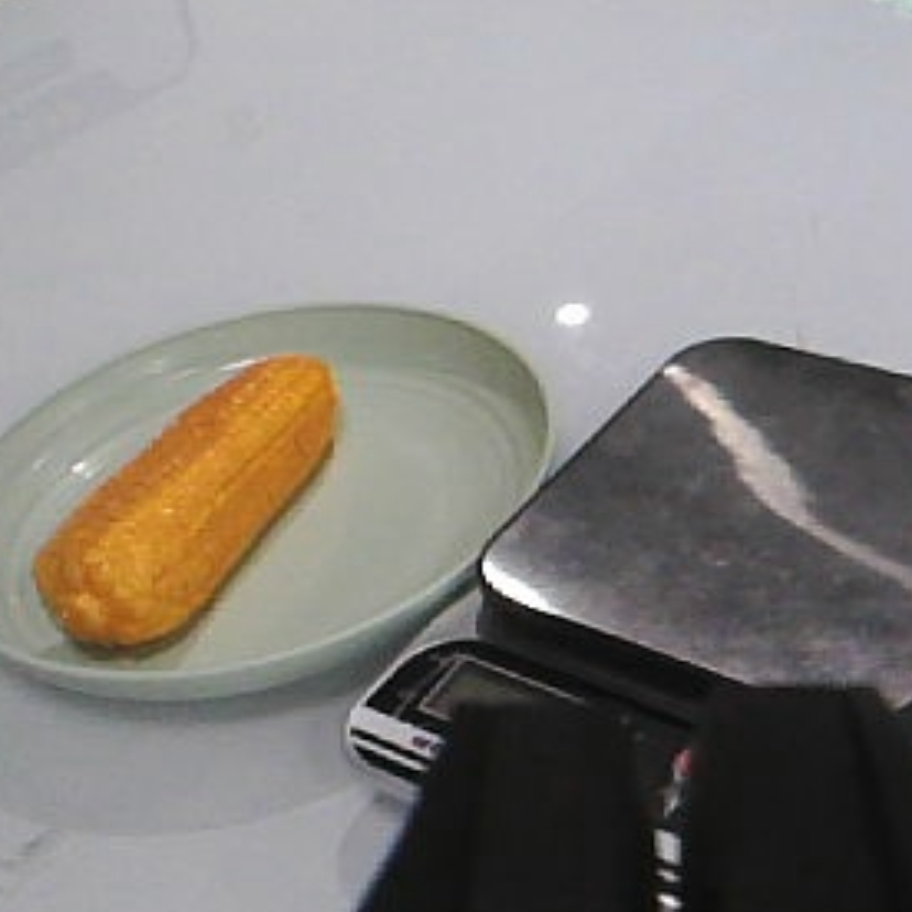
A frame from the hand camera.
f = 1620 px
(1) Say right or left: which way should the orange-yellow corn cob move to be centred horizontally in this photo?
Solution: right
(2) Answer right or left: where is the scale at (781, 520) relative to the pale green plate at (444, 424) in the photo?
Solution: right
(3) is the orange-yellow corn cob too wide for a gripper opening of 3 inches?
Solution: No
